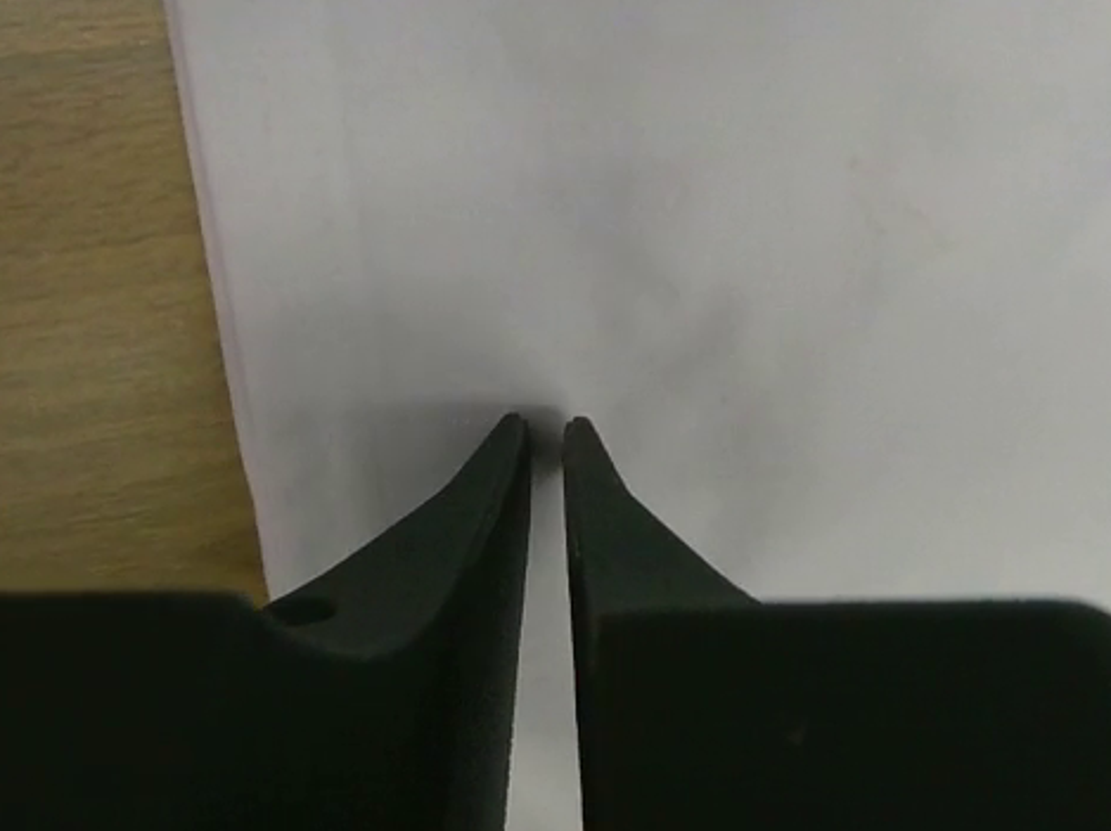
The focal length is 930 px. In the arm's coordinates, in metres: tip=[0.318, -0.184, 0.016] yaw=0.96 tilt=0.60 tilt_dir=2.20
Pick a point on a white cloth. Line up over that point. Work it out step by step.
White cloth: pixel (830, 119)
Where the gripper would land: (537, 427)
Offset right in the image ≈ 0.047 m
Offset up in the image ≈ 0.050 m
Image right, in the arm's axes = (cos(yaw), sin(yaw)) = (cos(0.96), sin(0.96)) = (0.574, 0.819)
Image up, in the arm's axes = (-sin(yaw), cos(yaw)) = (-0.819, 0.574)
Move = offset right * image right + offset up * image up = 0.047 * (0.574, 0.819) + 0.050 * (-0.819, 0.574) = (-0.014, 0.067) m
New position = tip + move = (0.318, -0.184) + (-0.014, 0.067) = (0.304, -0.117) m
Distance to move = sqrt((-0.014)^2 + 0.067^2) = 0.068 m
Lined up before the move (within 0.02 m)? 0.068 >= 0.02, so no
